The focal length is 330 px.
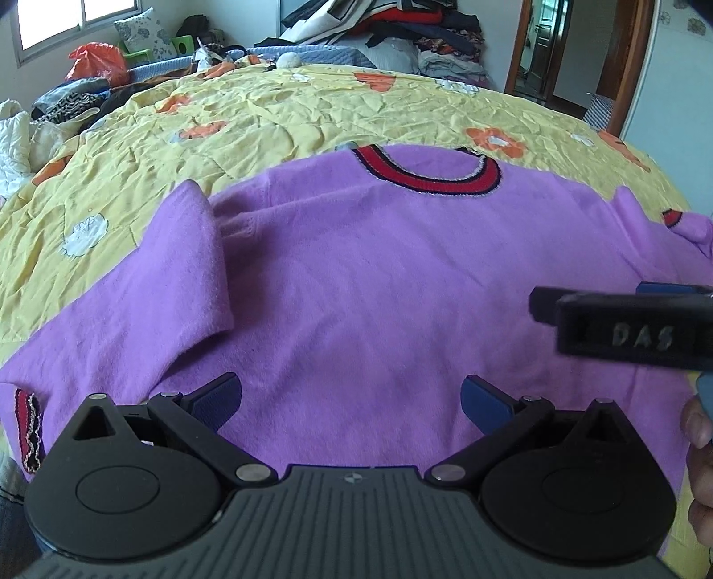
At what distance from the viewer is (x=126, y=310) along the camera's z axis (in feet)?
0.68

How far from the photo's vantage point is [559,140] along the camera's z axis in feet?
1.51

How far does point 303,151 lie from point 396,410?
30.6cm

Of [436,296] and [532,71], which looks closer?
[436,296]

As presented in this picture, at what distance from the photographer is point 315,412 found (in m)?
0.18

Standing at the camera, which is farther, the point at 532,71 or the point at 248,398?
the point at 532,71

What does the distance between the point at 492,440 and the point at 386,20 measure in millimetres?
2129

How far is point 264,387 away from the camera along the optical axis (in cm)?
18.1

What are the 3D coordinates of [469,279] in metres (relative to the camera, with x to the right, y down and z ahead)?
(0.088, -0.016, 0.240)

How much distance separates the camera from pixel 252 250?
24.6cm

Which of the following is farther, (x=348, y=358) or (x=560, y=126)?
(x=560, y=126)

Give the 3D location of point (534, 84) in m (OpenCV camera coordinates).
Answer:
(2.235, -2.659, 3.002)

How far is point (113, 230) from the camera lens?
0.27m

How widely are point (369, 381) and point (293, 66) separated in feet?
2.57

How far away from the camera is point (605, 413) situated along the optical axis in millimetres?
72

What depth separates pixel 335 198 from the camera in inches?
11.16

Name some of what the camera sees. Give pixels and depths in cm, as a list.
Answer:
- yellow flowered bed (276, 112): 44.0 cm
- red collar (428, 176): 32.1 cm

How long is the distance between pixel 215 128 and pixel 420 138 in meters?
0.29
